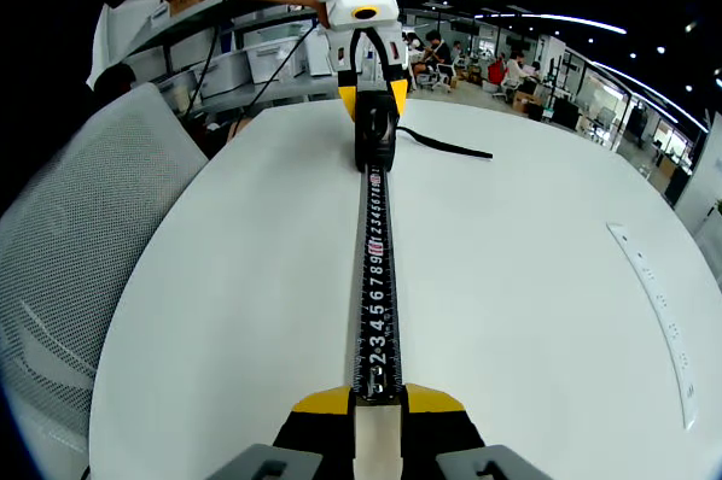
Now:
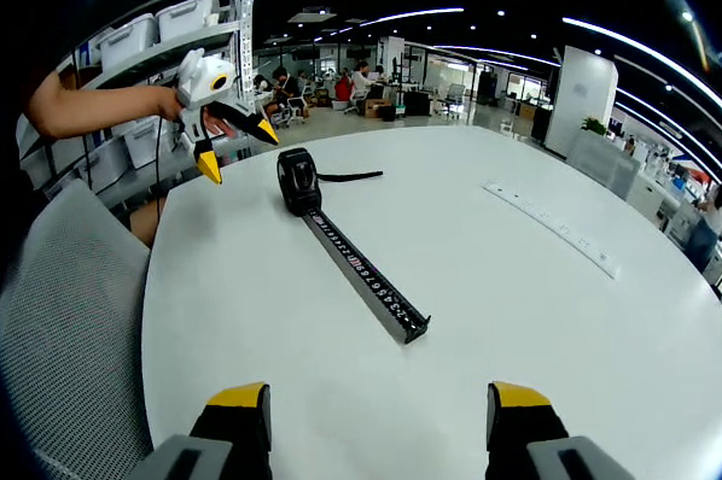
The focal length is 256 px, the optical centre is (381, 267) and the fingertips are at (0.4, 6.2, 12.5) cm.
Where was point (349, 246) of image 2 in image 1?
[385, 225]
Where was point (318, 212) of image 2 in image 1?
[381, 172]
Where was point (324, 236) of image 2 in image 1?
[365, 202]
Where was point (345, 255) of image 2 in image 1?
[371, 234]
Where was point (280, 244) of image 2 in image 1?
[318, 194]
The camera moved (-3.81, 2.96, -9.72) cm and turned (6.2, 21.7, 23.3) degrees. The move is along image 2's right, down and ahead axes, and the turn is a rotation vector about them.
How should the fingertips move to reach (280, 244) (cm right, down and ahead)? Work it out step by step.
Match in image 1: (318, 194)
Lens distortion: small
With the camera's turn undone = (318, 194) rotated by (-6.2, -21.7, -23.3) degrees = (179, 269)
Disparity in x = 179 - 280 = -101 px
Pixels from centre = 179 - 381 = -202 px
Depth = (focal length * move right - pixels from centre * move ahead) / disparity = (256 * (-3.81) - (-202) * (-9.72)) / (-101) = (-975.36 - 1963.44) / (-101) = -2938.8 / (-101) = 29.1 cm
Right of the camera ~ -12.1 cm
Down from the camera ~ -2.8 cm
Offset = (right, down, depth) - fingertips = (-12.1, -2.8, 29.1) - (0.4, 6.2, 12.5) = (-12.5, -9.0, 16.6) cm
Between the fingers? no
